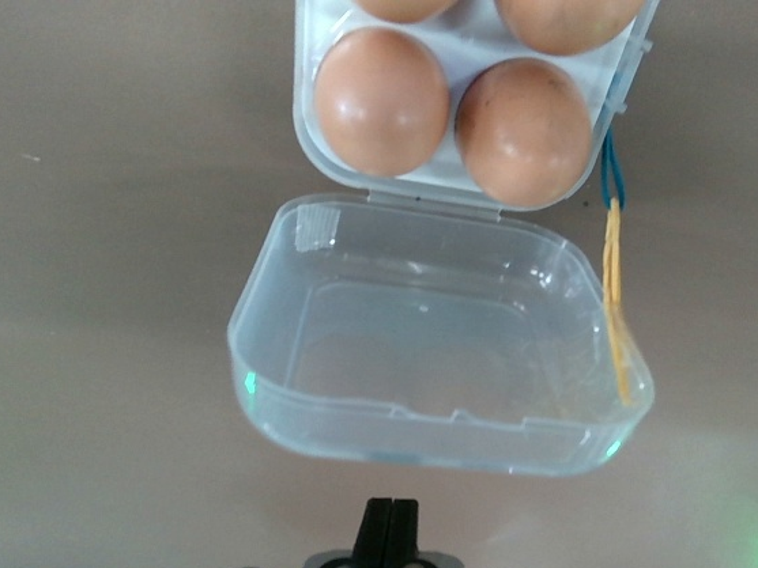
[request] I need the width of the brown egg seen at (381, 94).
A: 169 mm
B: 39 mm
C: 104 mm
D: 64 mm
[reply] B
